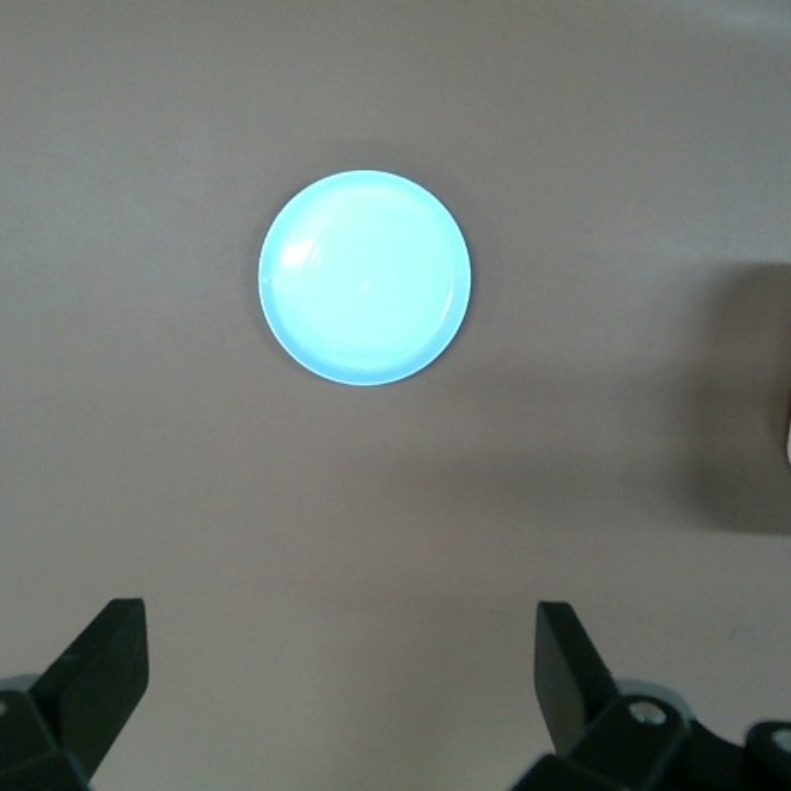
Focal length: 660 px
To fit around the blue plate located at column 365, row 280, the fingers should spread 7.4 inches.
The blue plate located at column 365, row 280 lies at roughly 23.2 inches from the camera.
